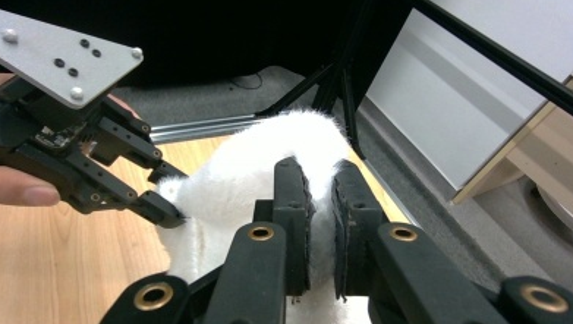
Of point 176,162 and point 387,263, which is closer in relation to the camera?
point 387,263

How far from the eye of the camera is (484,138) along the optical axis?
1.286 metres

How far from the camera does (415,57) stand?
1.478 m

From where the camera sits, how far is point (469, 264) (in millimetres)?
1244

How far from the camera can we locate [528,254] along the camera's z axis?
1348mm

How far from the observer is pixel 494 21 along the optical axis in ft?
3.777

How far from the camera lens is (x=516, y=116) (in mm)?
1169

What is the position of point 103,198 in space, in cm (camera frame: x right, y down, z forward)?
(-11.8, 2.4, 20.4)

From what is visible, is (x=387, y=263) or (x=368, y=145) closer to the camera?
(x=387, y=263)

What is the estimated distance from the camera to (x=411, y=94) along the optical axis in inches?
60.87

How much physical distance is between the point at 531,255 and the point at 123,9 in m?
1.922

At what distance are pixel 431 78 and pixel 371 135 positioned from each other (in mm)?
410

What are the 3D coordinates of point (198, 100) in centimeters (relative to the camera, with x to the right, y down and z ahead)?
(-43.4, -30.4, 157.3)

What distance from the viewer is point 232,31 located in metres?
1.478

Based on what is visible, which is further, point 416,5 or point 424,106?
point 424,106

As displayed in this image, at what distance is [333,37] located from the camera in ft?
5.623

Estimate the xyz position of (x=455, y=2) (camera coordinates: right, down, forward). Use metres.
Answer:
(0.670, -0.635, 1.256)

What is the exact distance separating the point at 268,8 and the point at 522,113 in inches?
44.37

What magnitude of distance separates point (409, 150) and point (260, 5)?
1001 millimetres

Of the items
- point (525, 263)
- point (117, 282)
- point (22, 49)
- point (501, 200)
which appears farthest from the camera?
point (501, 200)

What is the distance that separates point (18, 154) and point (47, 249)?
9.68 inches

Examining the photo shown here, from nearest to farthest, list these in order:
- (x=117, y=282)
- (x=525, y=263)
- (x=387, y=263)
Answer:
1. (x=387, y=263)
2. (x=117, y=282)
3. (x=525, y=263)

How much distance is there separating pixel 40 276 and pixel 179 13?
1.216 meters
